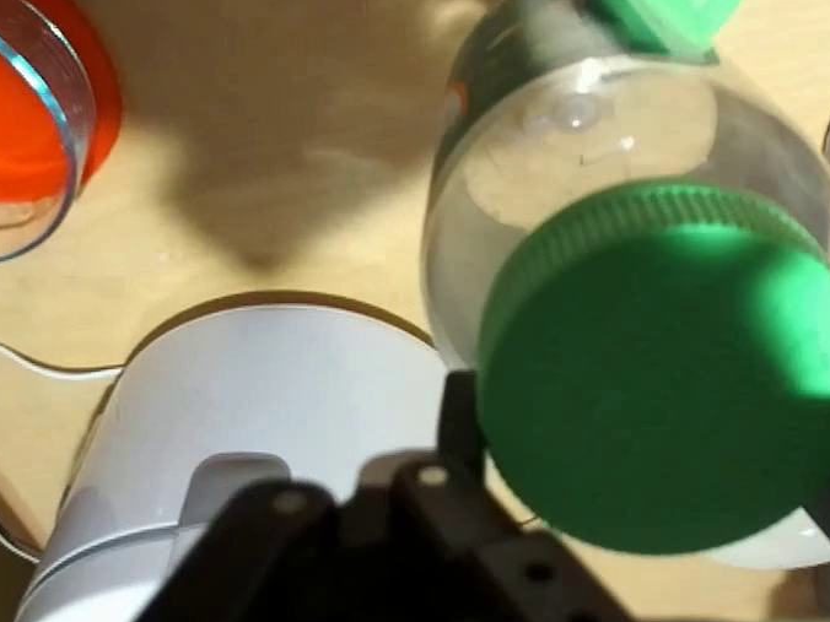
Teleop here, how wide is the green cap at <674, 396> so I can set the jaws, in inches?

2.2 in.

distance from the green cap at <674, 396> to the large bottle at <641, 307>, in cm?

1.5 cm.

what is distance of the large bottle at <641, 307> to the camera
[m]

0.123 m.

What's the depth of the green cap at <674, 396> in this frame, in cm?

12.9 cm.

